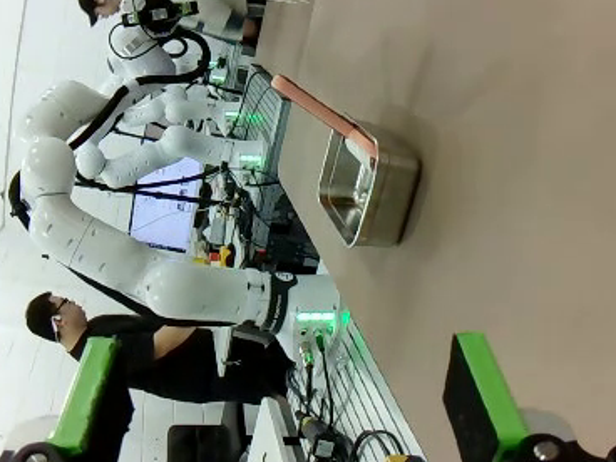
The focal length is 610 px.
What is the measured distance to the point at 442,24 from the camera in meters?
0.637

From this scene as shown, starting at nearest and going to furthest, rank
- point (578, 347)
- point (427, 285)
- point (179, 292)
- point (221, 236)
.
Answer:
point (578, 347)
point (427, 285)
point (179, 292)
point (221, 236)

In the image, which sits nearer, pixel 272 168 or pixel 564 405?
pixel 564 405

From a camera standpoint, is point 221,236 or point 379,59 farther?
point 221,236

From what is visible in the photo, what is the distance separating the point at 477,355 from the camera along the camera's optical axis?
0.123 m

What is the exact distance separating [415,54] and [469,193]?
0.760 feet

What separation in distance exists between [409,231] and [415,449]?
388mm

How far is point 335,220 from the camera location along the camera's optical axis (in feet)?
2.472

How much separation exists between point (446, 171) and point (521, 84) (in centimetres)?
13.7

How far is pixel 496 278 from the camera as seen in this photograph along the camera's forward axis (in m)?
0.493

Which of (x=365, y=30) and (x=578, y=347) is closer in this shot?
(x=578, y=347)

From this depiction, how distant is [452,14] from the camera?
617 mm

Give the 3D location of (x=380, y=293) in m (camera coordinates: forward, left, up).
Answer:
(0.709, -0.086, -0.074)

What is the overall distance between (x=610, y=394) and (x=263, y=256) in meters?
1.998

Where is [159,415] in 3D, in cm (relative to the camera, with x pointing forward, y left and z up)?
(356.6, 90.8, -115.0)

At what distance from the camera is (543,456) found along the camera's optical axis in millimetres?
95

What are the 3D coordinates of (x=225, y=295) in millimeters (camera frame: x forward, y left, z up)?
(1147, 157, -124)

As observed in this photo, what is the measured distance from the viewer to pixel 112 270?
1.083 metres

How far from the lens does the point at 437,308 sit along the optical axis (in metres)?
0.578

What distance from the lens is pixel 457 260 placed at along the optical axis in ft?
1.820

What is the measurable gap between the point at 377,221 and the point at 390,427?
0.453 m

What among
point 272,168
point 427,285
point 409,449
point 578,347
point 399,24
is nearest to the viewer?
point 578,347

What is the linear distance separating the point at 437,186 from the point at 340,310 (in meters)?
0.620
